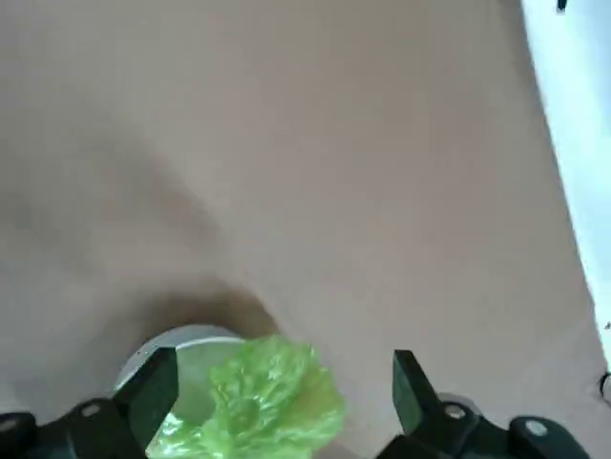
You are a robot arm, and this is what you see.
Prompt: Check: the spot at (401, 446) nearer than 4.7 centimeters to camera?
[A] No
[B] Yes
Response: [A] No

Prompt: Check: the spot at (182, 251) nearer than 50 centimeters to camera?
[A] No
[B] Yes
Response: [B] Yes

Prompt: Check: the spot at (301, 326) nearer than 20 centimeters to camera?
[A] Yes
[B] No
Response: [B] No

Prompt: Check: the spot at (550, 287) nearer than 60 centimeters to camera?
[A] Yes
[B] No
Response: [A] Yes

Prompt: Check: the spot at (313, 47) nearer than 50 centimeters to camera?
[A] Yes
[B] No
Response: [A] Yes

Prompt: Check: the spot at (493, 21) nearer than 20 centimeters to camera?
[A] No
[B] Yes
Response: [A] No

